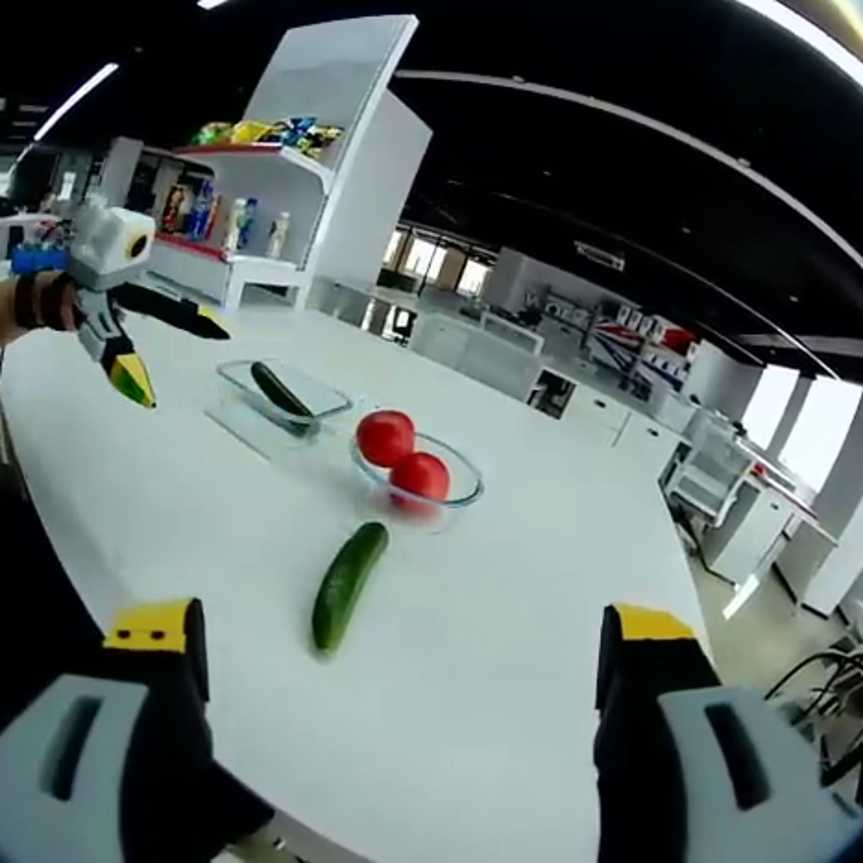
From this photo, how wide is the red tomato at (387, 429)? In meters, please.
0.065 m

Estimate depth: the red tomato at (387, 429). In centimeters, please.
43.2 cm

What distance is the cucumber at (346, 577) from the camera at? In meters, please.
0.302 m

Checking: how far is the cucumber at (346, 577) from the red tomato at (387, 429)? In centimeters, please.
17.9 cm

